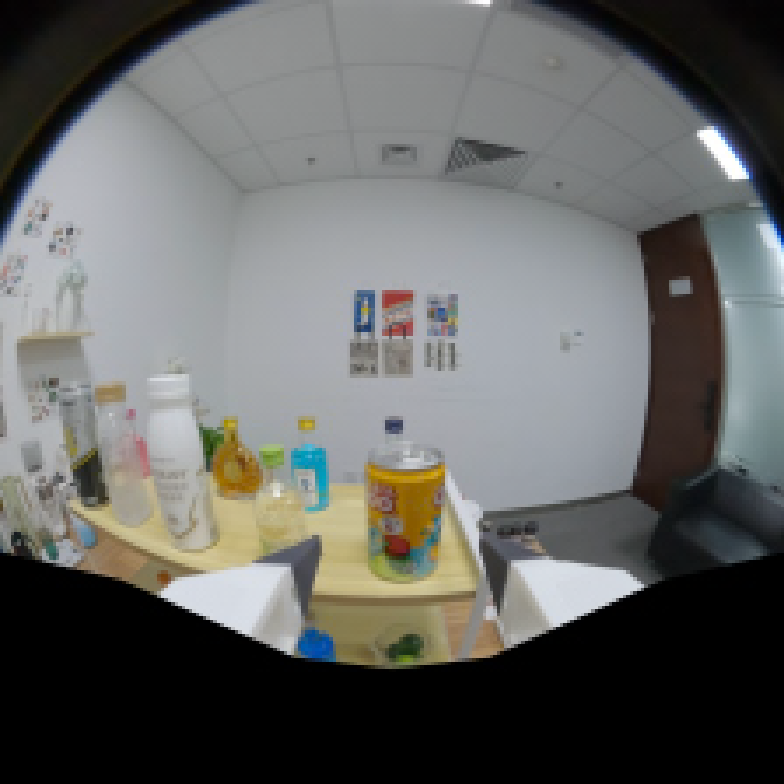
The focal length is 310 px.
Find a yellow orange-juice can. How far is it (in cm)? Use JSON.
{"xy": [404, 512], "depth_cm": 18.3}
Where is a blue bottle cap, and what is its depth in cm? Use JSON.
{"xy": [393, 425], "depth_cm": 30.0}
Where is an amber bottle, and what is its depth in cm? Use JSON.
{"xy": [232, 460], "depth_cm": 30.1}
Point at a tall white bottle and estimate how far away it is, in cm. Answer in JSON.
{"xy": [176, 463], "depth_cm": 18.6}
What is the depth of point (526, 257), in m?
1.914
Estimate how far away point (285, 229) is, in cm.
185.0
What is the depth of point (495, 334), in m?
1.977
